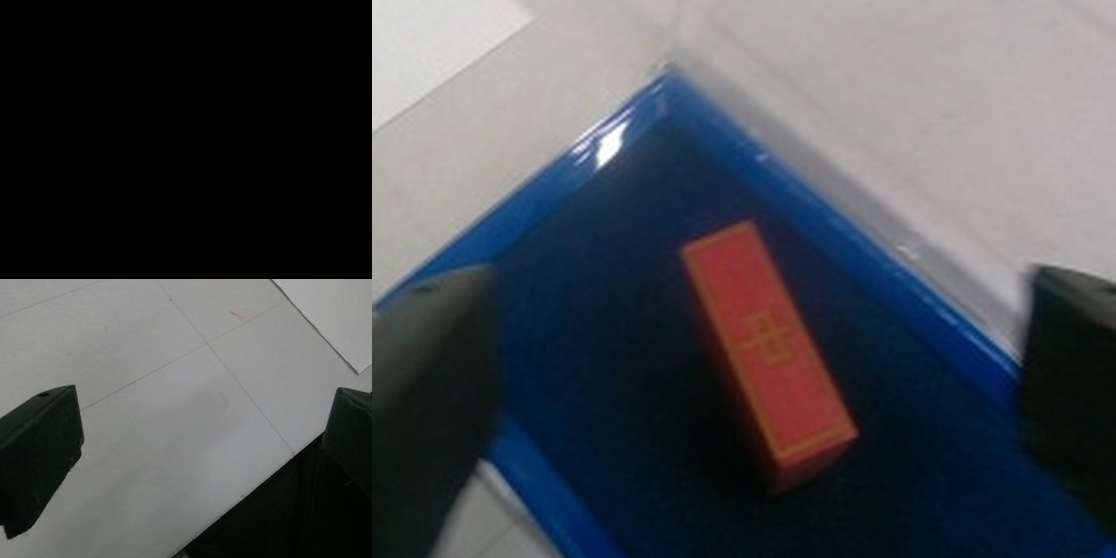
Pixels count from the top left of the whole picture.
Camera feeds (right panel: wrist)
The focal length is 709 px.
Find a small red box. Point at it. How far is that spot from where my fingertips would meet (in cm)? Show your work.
Where the fingertips would meet: at (748, 306), depth ≈ 11.2 cm
Small red box: at (770, 355), depth ≈ 9.1 cm
Ahead = object depth - fingertip depth = 9.1 - 11.2 = -2.1 cm
Right of the fingertips ≈ 0.1 cm
Down from the fingertips ≈ 0.5 cm
Total distance = √(ahead² + right² + down²) = √((-2.1)² + 0.1² + 0.5²) = 2.2 cm
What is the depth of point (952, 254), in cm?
15.6
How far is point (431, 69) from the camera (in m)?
0.187
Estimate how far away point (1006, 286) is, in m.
0.152
